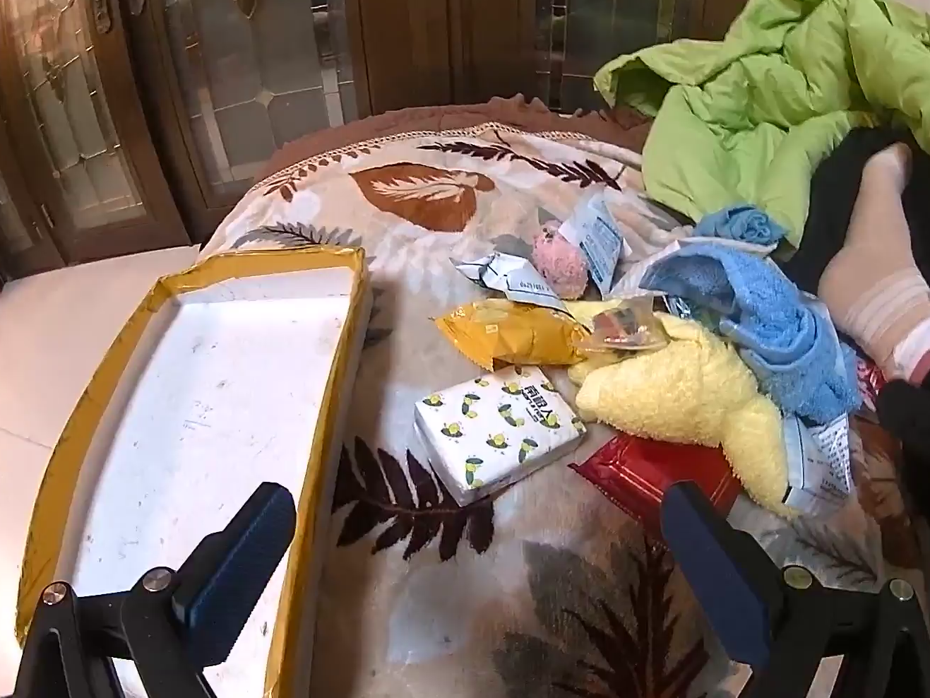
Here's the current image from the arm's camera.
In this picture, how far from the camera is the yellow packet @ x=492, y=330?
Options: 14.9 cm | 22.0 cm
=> 22.0 cm
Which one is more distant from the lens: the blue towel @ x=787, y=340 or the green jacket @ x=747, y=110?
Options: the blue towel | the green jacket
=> the green jacket
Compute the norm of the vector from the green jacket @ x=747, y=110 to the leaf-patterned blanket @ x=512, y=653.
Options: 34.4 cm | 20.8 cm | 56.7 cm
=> 56.7 cm
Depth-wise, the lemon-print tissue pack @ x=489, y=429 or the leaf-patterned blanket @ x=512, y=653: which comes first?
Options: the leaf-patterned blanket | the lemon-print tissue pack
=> the leaf-patterned blanket
